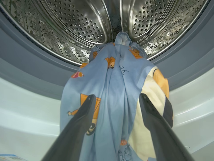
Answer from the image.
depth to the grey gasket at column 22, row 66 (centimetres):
14.2
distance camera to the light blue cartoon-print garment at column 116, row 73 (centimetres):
15.1
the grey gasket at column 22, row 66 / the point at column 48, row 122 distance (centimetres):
10.1
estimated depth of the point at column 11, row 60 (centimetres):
13.6
